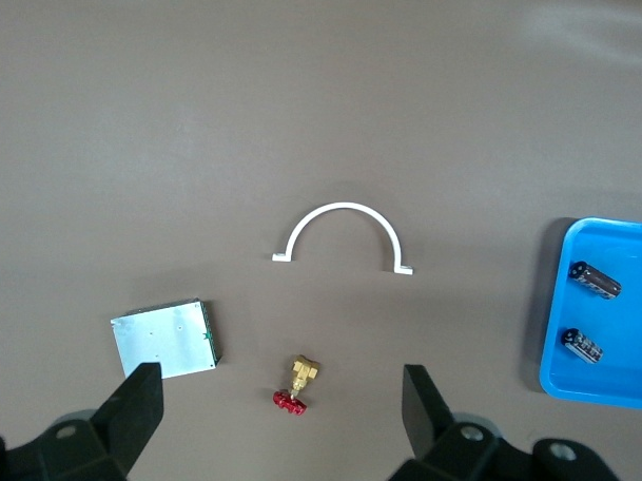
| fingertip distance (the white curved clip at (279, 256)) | 411 mm. |
